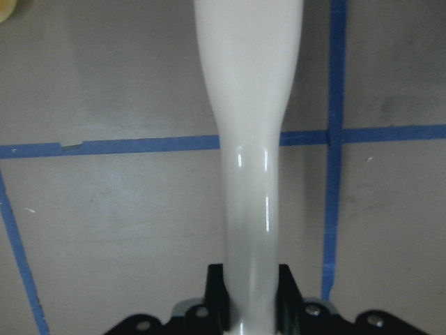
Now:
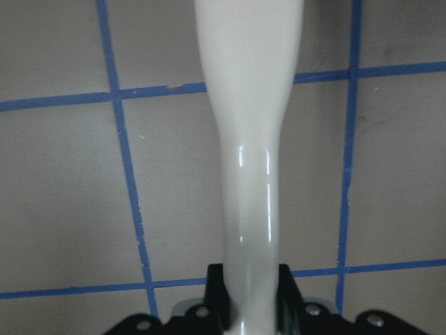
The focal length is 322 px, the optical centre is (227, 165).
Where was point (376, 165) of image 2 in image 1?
[368, 262]
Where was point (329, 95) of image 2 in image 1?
[299, 165]
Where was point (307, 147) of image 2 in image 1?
hidden
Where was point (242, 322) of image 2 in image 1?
moved
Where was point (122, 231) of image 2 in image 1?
[16, 327]
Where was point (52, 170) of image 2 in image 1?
out of view
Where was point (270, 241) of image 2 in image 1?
moved
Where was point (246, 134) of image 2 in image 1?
moved
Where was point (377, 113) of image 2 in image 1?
[370, 192]
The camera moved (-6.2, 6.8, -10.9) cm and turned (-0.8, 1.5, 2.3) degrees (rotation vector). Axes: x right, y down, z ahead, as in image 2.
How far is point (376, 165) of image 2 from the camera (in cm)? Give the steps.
Match in image 1: (368, 262)
Lens distortion: small
With the camera's turn undone = (368, 262) rotated by (0.8, -1.5, -2.3) degrees = (361, 251)
Parallax in y = 251 - 165 = 86 px
Pixels from centre = 251 - 165 = 86 px
Depth = (focal length * move down - pixels from centre * move ahead) / parallax = (322 * 6.8 - 86 * (-10.9)) / 86 = (2189.6 - (-937.4)) / 86 = 3127 / 86 = 36.4 cm
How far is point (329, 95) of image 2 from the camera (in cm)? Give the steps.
Match in image 1: (299, 165)
Lens distortion: small
With the camera's turn undone = (299, 165) rotated by (0.8, -1.5, -2.3) degrees = (290, 158)
Parallax in y = 158 - 95 = 63 px
Pixels from centre = 158 - 165 = -7 px
Depth = (focal length * move down - pixels from centre * move ahead) / parallax = (322 * 6.8 - (-7) * (-10.9)) / 63 = (2189.6 - 76.3) / 63 = 2113.3 / 63 = 33.5 cm
